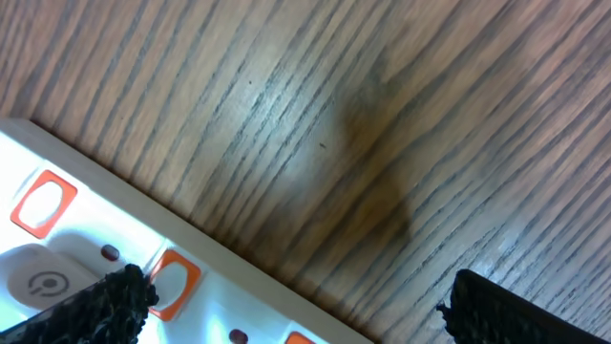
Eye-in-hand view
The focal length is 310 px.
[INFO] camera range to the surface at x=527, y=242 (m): 0.113
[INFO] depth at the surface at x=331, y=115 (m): 0.115
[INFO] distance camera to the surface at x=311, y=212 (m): 0.122
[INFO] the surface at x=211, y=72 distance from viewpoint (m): 0.118
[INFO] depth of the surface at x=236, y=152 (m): 0.122
